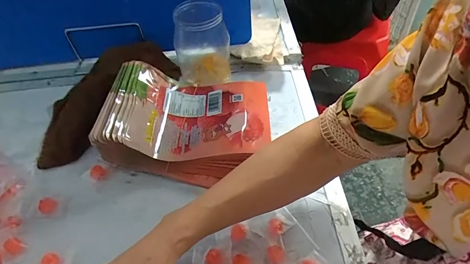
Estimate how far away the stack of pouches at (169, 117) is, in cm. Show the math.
Opposite edges: (100, 111), (271, 139)
Physical size: about 27.1 cm
Size in pixels = sqrt((271 - 100)^2 + (139 - 111)^2) = 173 px
Focal length: about 310 px
Depth = focal length * physical size / size in pixels = 310 * 27.1 / 173 = 48.6 cm
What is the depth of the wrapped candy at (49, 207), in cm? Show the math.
Opposite edges: (32, 206), (67, 206)
Physical size: about 5.0 cm
Size in pixels = 67 - 32 = 35 px
Depth = focal length * physical size / size in pixels = 310 * 5.0 / 35 = 44.3 cm
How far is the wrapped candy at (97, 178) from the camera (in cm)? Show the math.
Opposite edges: (87, 184), (109, 166)
Physical size: about 4.3 cm
Size in pixels = sqrt((109 - 87)^2 + (184 - 166)^2) = 28 px
Depth = focal length * physical size / size in pixels = 310 * 4.3 / 28 = 47.6 cm
